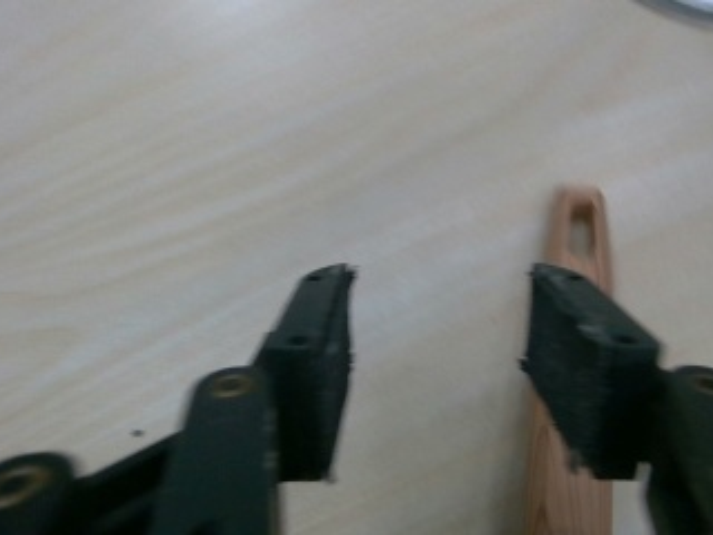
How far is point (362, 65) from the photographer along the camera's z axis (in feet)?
0.692

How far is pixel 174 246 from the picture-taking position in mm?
198

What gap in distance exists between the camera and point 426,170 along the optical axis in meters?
0.195

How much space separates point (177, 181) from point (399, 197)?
0.092 meters

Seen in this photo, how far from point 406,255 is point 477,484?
0.086 metres

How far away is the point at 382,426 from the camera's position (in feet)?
0.563

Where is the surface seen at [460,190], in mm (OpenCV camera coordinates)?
(42, -31, 191)

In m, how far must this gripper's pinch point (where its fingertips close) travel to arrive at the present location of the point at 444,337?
0.069

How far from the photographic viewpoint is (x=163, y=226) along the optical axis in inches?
7.89

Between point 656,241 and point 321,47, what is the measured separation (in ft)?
0.531

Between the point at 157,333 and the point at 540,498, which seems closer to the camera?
the point at 540,498

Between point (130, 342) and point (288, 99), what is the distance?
11.6 cm

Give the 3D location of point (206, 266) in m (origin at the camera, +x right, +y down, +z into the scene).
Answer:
(-0.058, 0.000, 0.194)

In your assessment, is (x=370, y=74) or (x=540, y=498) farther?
(x=370, y=74)

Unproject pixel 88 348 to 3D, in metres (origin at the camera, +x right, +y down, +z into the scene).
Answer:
(-0.100, 0.031, 0.190)

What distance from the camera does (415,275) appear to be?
18.4 centimetres

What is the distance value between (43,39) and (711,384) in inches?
11.09

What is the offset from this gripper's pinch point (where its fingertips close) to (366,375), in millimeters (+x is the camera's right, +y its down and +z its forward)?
(-16, 32, 65)

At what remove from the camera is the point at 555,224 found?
180 millimetres

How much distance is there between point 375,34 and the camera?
0.215 meters

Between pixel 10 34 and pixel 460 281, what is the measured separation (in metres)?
0.231

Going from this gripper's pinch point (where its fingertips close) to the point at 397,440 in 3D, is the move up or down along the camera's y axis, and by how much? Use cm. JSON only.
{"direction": "down", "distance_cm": 5.3}

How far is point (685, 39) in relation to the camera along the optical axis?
198 mm

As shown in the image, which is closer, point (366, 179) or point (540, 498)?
point (540, 498)

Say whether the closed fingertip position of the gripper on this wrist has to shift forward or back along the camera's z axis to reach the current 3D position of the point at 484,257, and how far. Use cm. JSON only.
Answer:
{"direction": "forward", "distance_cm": 7.0}
